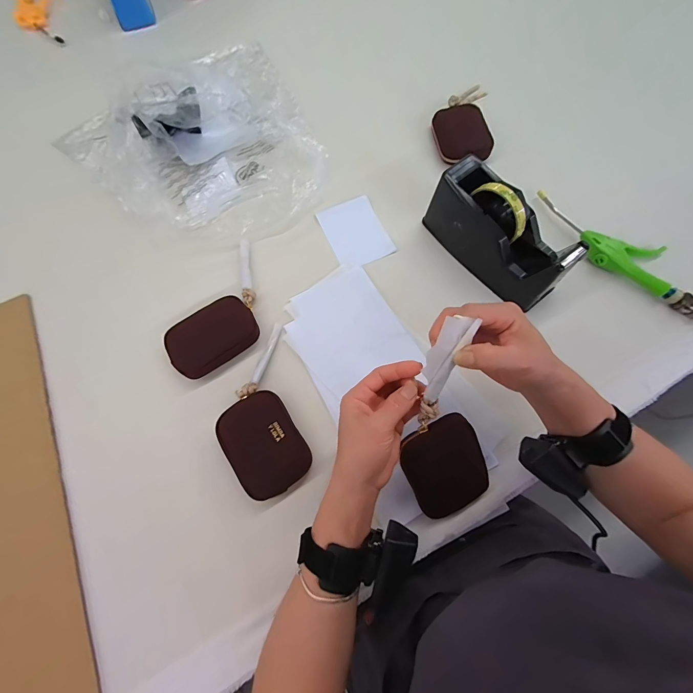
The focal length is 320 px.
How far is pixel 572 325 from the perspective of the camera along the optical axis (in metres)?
0.485

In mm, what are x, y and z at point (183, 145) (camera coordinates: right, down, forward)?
(-275, -339, 534)

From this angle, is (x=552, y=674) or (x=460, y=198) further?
(x=460, y=198)

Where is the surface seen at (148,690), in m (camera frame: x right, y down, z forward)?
(-0.199, 0.346, 0.317)

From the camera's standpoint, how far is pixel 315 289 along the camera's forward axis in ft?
1.489

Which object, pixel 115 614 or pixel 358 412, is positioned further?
pixel 115 614

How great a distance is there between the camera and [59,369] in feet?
1.358

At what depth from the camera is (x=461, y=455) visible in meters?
0.334

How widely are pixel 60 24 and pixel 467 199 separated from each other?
0.907 meters

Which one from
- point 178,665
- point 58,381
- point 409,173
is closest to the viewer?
point 178,665

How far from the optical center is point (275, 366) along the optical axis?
0.419 metres

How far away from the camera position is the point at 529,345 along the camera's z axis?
10.48 inches

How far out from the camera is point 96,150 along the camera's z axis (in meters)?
0.524

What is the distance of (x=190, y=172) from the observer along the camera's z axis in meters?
0.519

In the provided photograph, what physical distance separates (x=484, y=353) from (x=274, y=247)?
13.54 inches

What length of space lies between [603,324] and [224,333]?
539mm

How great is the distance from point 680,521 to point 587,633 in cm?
16.8

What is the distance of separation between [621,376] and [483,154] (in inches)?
15.88

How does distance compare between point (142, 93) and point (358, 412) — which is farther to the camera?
point (142, 93)

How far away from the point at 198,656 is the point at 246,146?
0.690 m

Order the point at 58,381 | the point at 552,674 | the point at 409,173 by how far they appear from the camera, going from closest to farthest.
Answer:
the point at 552,674 → the point at 58,381 → the point at 409,173

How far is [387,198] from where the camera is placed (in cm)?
51.1

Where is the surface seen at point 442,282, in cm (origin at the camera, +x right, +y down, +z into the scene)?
(13.9, -9.3, 45.9)
